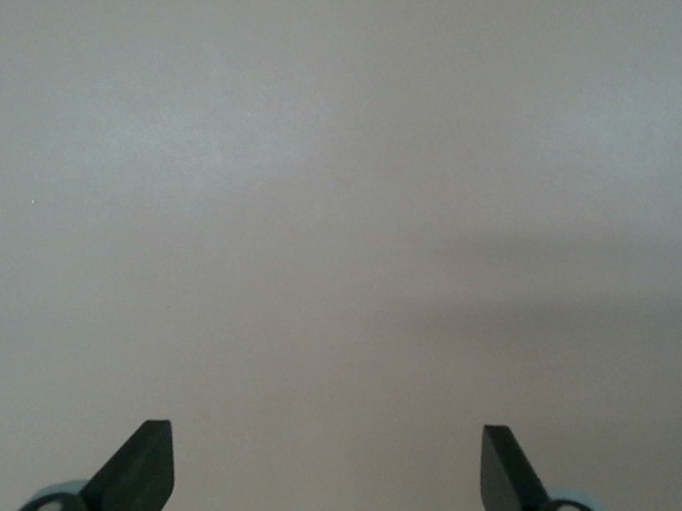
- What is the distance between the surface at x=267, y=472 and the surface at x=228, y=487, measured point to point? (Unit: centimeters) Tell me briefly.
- It's about 5.6 cm.
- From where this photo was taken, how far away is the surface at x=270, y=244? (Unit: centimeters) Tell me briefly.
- 63.9 cm or so.
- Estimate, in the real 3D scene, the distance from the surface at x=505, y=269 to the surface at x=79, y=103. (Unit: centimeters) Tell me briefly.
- I'd say 54.5 cm.
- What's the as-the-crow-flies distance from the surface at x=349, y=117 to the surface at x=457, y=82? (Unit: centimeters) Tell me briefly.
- The distance is about 13.3 cm.
